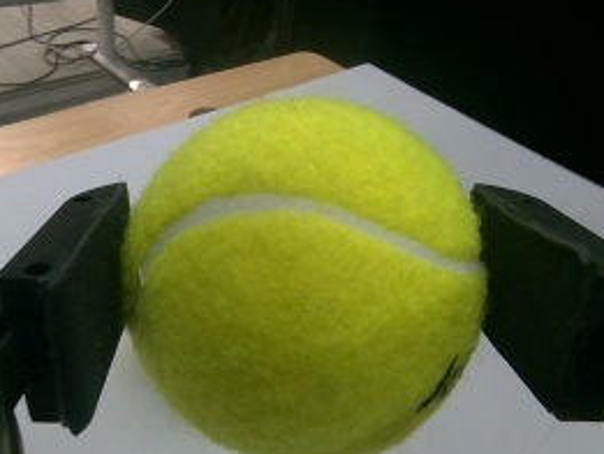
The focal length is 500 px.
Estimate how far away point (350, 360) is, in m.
0.08
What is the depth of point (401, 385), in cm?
8.5
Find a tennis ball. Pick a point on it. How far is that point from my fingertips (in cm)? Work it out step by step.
Where the fingertips would meet: pixel (288, 240), depth ≈ 10.8 cm
Tennis ball: pixel (304, 272), depth ≈ 7.8 cm
Ahead = object depth − fingertip depth = 7.8 − 10.8 = -3.0 cm
Right of the fingertips ≈ 0.1 cm
Down from the fingertips ≈ 0.6 cm
Total distance = √(ahead² + right² + down²) = √((-3.0)² + 0.1² + 0.6²) = 3.1 cm
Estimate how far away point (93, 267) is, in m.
0.09
